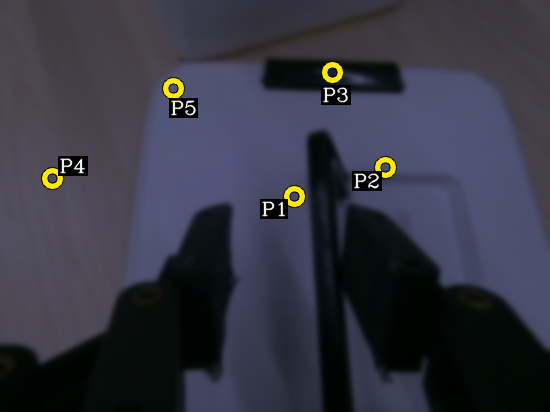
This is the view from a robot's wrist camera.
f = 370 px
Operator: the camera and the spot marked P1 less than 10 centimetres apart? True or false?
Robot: False.
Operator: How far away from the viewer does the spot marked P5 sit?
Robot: It's roughly 17.5 centimetres from the lens.
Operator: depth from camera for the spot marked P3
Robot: I'd say 18.2 centimetres.
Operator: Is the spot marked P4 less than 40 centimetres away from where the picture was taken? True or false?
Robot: True.
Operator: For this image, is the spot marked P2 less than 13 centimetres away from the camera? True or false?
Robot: False.
